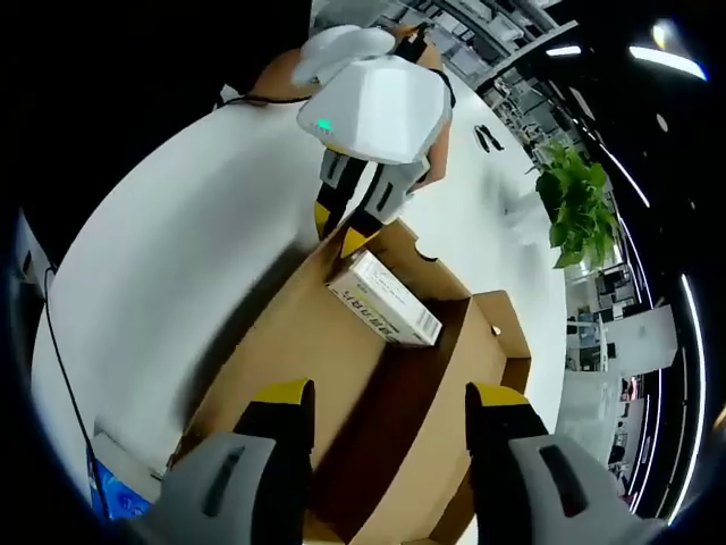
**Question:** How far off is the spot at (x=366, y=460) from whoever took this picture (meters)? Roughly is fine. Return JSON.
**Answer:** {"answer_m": 0.18}

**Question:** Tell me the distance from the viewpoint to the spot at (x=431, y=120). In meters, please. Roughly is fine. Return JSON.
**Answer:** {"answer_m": 0.12}

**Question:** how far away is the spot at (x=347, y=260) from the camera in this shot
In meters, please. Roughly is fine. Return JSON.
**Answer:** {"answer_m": 0.23}

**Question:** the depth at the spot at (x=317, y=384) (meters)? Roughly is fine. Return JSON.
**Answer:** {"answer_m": 0.22}

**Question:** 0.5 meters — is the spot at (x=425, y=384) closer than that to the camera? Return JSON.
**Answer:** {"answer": true}

